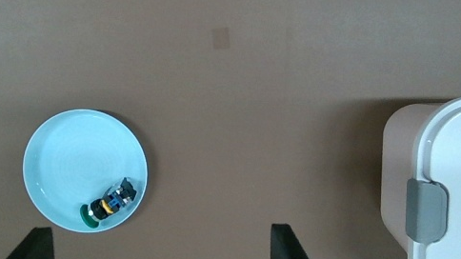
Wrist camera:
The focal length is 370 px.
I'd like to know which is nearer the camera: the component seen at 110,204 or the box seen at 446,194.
the box
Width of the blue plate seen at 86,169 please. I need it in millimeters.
~185 millimeters
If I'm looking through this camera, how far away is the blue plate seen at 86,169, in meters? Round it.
~0.55 meters
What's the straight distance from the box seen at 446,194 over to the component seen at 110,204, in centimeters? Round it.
~40 centimeters
